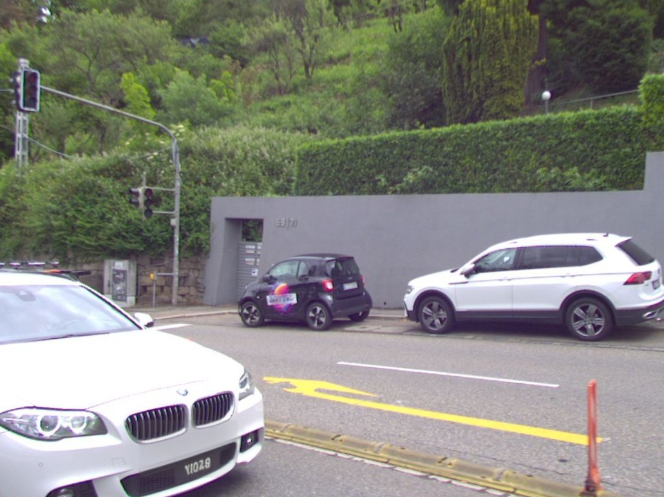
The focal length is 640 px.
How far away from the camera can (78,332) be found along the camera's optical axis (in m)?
5.43

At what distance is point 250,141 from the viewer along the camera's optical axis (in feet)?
77.2

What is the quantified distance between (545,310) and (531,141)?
514 cm

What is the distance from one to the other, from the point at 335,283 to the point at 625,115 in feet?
22.6

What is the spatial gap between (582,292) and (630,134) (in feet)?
15.2

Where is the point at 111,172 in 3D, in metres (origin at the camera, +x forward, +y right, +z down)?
(21.31, -7.18, -2.40)

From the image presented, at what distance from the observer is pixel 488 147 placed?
15.0 metres

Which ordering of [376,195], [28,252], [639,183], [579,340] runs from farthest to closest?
[28,252], [376,195], [639,183], [579,340]

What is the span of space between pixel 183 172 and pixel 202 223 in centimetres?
199

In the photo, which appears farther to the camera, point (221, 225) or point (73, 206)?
point (73, 206)

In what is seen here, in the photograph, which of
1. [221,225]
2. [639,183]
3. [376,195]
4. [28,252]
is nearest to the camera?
[639,183]

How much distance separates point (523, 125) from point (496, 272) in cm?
500

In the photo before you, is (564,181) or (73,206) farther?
(73,206)

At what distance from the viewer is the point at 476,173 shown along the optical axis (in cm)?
1515

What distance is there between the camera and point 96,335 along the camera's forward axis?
533cm

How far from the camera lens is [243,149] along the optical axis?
21.7m

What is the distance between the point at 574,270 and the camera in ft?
33.9

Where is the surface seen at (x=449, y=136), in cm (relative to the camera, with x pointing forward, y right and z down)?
(1560, 288, -264)

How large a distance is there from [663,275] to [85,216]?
1691 cm

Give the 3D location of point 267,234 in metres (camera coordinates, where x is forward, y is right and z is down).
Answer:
(18.51, -1.83, -0.38)

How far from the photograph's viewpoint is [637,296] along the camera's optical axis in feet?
32.1

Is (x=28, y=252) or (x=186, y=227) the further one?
(x=28, y=252)

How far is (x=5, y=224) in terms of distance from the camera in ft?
80.1
